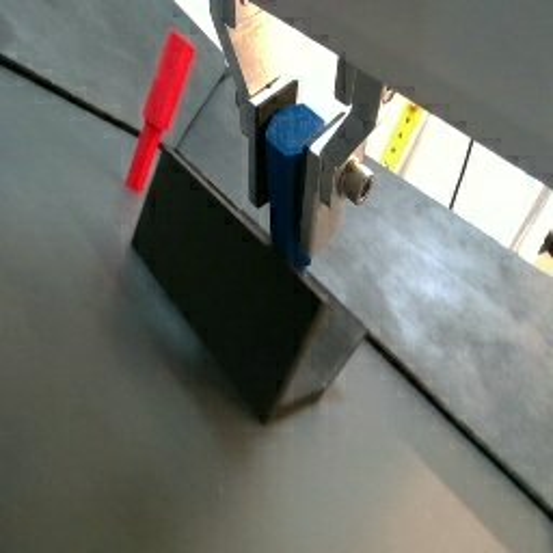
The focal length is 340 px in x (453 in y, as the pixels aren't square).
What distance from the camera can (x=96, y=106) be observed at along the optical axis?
41.7cm

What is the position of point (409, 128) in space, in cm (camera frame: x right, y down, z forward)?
(21.7, -17.6, 52.3)

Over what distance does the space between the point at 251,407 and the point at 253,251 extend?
0.171 feet

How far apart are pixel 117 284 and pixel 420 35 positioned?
14.7 centimetres

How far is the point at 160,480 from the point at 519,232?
0.510 m

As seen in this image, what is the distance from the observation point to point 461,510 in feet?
0.622

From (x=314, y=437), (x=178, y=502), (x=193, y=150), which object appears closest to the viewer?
(x=178, y=502)

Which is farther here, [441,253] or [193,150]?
[193,150]

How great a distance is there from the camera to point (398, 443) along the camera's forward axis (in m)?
0.210

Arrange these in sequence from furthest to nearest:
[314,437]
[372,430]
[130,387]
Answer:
[372,430]
[314,437]
[130,387]

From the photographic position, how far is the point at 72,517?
0.077 meters

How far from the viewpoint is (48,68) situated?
1.223 feet

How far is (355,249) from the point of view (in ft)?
1.352

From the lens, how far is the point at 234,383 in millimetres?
156

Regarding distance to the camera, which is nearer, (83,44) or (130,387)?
(130,387)

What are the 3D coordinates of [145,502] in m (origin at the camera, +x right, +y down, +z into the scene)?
(-0.033, 0.045, 0.090)

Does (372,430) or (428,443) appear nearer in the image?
(372,430)

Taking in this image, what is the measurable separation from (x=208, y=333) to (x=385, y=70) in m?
0.123

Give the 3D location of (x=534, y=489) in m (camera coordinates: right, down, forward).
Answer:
(0.218, 0.130, 0.277)

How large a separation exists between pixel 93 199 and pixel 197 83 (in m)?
0.419

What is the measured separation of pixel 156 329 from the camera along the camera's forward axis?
0.502 ft

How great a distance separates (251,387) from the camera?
0.495ft

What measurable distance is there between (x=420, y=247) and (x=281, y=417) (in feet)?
1.037
